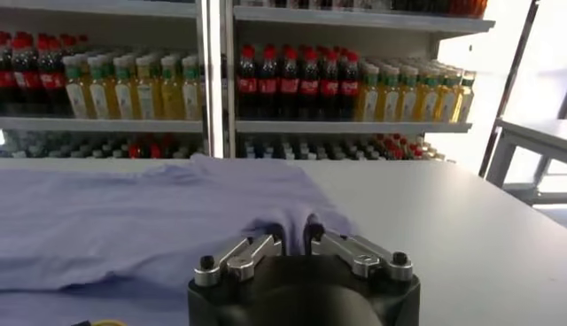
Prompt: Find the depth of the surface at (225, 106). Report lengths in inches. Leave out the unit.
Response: 36

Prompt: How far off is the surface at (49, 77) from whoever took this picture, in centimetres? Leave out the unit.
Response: 91

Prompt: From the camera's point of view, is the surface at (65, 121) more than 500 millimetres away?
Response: Yes

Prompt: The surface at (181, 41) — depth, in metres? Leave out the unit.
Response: 1.18

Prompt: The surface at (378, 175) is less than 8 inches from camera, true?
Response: No

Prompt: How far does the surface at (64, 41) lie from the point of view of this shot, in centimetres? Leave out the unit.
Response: 97

